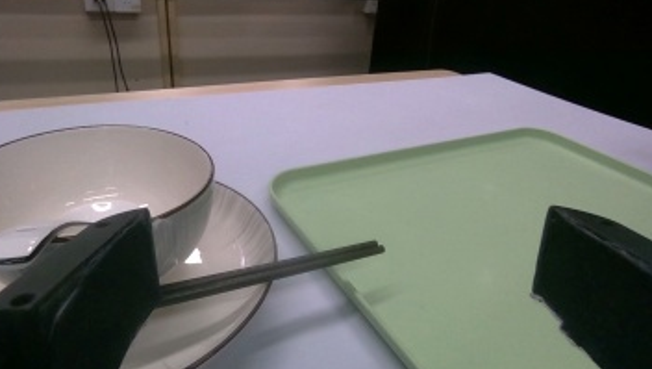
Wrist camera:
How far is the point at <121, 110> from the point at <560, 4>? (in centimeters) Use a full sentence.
Going straight from the point at <121, 110> to the point at <560, 4> covers 95.2 cm.

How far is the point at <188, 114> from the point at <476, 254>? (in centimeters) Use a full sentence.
Going straight from the point at <188, 114> to the point at <476, 254> covers 33.1 cm.

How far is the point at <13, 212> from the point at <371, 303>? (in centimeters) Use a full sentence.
Going straight from the point at <13, 212> to the point at <371, 303> covers 19.9 cm.

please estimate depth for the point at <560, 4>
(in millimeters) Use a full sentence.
The point at <560, 4> appears at a camera distance of 930 mm.

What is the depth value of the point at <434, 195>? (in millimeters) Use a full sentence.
Measured from the camera, the point at <434, 195> is 349 mm away.

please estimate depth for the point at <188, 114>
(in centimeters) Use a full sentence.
The point at <188, 114> lies at roughly 44.4 cm from the camera.

